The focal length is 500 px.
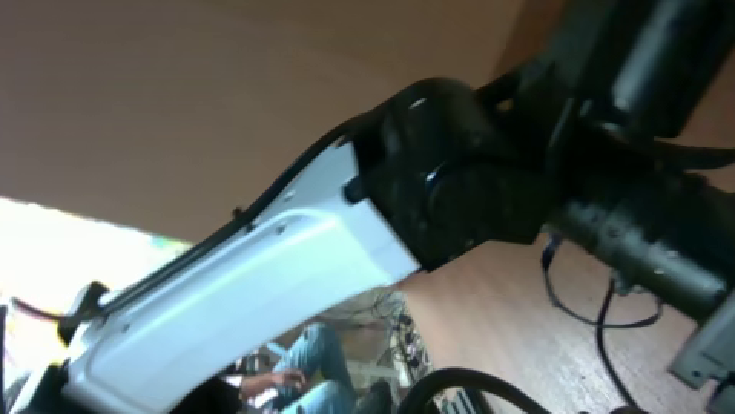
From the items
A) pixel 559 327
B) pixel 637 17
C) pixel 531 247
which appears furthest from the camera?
pixel 531 247

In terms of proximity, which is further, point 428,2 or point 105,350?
point 428,2

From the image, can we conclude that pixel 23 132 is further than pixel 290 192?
Yes

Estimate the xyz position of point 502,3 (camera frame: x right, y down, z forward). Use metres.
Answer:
(0.221, -0.331, 0.808)

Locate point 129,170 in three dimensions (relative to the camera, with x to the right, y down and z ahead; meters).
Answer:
(-0.391, -0.059, 0.853)

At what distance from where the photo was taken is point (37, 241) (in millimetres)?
2669

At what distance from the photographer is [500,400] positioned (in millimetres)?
588

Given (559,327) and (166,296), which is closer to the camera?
(166,296)

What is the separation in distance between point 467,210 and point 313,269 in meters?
0.07

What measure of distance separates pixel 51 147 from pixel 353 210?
2.579 ft

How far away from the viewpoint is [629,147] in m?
0.22

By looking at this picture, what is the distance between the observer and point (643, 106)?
0.20m

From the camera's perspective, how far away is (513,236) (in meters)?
0.22

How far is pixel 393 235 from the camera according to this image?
0.21 meters

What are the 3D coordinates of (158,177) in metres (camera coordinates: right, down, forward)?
(-0.349, -0.049, 0.865)

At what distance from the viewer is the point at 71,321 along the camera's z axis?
11.17 inches

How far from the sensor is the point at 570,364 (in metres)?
0.50

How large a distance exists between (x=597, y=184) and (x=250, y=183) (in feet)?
2.44

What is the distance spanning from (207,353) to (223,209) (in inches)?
26.86

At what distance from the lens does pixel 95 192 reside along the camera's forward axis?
2.815 feet

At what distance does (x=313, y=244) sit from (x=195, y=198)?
0.72 m

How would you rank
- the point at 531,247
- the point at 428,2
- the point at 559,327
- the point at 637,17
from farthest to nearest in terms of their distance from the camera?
the point at 428,2 > the point at 531,247 > the point at 559,327 > the point at 637,17

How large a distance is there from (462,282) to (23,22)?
2.397 ft
